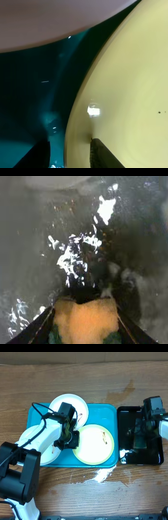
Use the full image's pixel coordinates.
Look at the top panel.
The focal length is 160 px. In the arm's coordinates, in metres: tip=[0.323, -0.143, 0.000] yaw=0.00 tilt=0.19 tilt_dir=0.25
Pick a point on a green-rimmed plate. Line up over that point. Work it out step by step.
Green-rimmed plate: pixel (158, 98)
Going straight down, the gripper lands at: (68, 142)
Gap right in the image ≈ 0.058 m
Gap up in the image ≈ 0.024 m
Image right, in the arm's axes = (cos(yaw), sin(yaw)) = (cos(0.00), sin(0.00)) = (1.000, 0.000)
Image up, in the arm's axes = (-sin(yaw), cos(yaw)) = (0.000, 1.000)
Move = gap right · image right + gap up · image up = 0.058 · (1.000, 0.000) + 0.024 · (0.000, 1.000) = (0.058, 0.024) m
Goal = tip + move = (0.323, -0.143) + (0.058, 0.024) = (0.381, -0.119) m
Distance to move = √(0.058² + 0.024²) = 0.063 m
Lined up before the move (within 0.02 m)? 0.063 ≥ 0.02, so no
